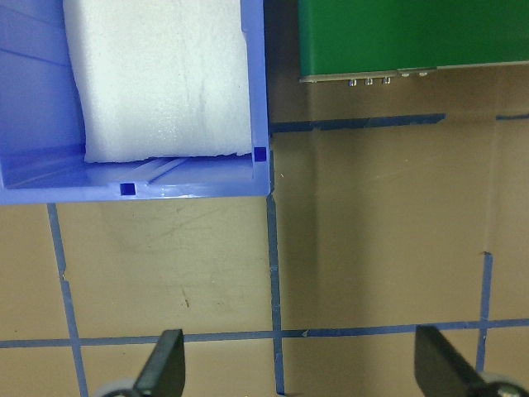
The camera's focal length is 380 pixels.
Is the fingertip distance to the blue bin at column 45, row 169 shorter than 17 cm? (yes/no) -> no
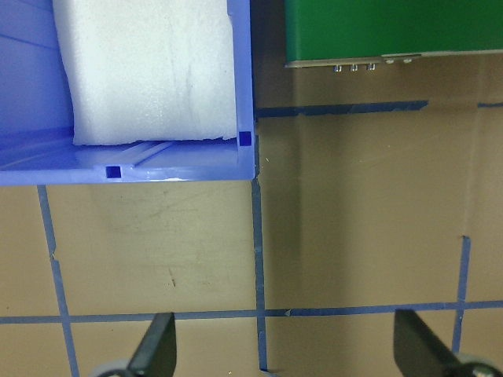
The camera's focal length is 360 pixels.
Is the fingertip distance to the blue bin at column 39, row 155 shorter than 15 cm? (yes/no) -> no
